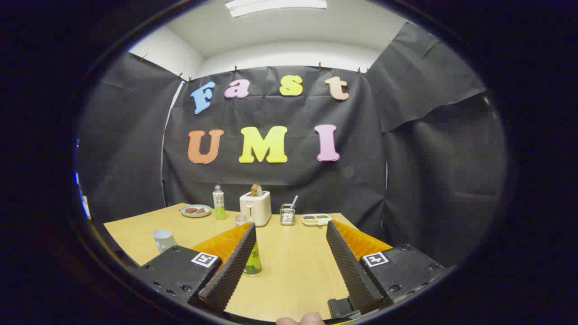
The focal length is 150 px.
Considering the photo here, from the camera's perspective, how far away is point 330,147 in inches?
39.65

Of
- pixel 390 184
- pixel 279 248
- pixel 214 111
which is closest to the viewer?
pixel 279 248

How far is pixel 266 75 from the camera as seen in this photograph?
3.637 feet

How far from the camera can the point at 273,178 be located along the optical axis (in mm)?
1003

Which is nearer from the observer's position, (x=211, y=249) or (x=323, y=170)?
(x=211, y=249)

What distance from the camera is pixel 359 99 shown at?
3.305 ft

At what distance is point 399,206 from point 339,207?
43.5 centimetres

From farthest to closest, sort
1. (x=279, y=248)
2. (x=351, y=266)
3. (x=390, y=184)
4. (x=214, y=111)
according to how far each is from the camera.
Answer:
(x=214, y=111) → (x=390, y=184) → (x=279, y=248) → (x=351, y=266)

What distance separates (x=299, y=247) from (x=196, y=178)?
95.4 centimetres

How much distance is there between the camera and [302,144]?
3.393 feet

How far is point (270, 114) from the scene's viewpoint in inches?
42.27

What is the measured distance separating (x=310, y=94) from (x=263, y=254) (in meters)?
1.272

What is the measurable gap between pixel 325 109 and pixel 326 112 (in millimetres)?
39

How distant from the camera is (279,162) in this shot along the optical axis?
40.26 inches

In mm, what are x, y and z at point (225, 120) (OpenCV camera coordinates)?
(-553, -425, 1046)

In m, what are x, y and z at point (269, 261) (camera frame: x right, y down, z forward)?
(-0.070, 0.329, 0.338)

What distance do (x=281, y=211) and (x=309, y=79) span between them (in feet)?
4.142

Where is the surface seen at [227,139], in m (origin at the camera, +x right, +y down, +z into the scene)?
(-0.507, -0.229, 1.027)

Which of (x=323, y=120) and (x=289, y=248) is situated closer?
(x=289, y=248)

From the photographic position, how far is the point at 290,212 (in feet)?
2.335

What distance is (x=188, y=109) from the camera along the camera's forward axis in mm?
1015

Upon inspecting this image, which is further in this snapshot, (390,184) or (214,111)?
(214,111)

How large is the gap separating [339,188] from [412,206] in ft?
1.764
